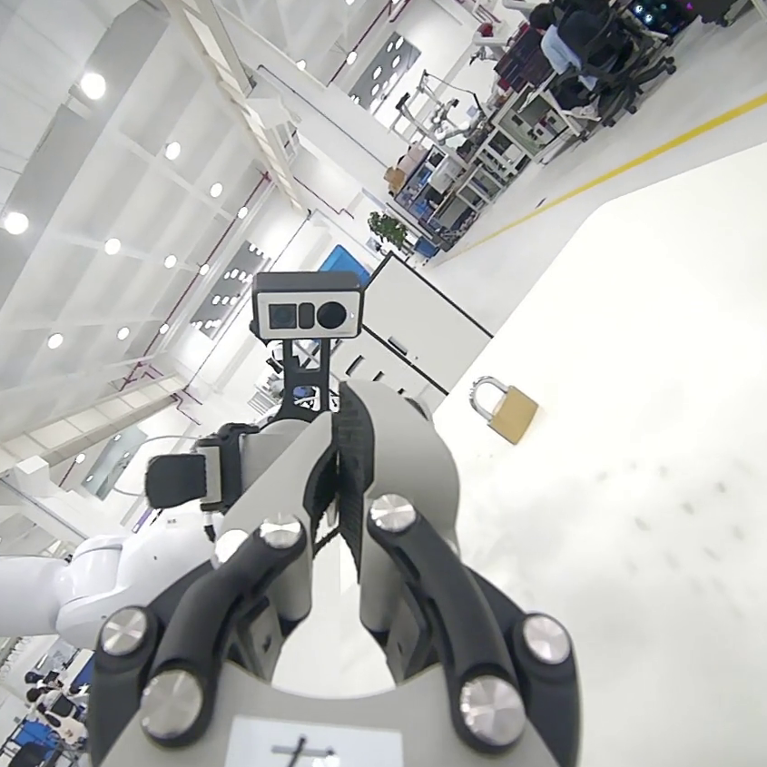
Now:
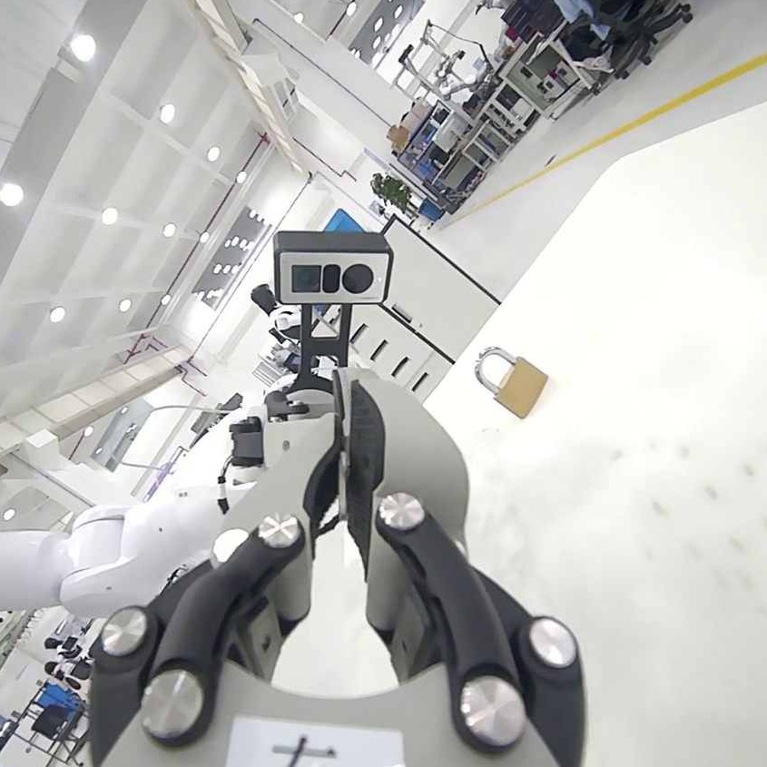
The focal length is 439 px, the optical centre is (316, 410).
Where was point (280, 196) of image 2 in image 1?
[279, 231]
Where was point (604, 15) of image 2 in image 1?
[592, 67]
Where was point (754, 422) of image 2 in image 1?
[728, 442]
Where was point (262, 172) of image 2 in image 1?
[263, 209]
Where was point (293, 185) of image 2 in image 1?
[292, 221]
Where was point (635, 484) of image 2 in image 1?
[620, 502]
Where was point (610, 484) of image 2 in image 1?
[596, 503]
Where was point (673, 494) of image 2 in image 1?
[655, 511]
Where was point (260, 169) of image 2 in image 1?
[261, 205]
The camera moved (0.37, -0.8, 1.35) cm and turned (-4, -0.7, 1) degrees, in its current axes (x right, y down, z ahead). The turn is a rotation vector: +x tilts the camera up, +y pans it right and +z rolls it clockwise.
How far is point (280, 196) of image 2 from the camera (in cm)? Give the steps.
Match in image 1: (279, 231)
Lens distortion: small
With the camera's turn undone = (279, 231) rotated by (4, 0.7, -1) degrees = (280, 195)
Disparity in y = 195 - 196 = -1 px, too small to triangulate
Depth ≈ 670.7 cm
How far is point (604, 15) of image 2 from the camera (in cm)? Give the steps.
Match in image 1: (592, 67)
Lens distortion: too large to triangulate
Depth ≈ 345.5 cm
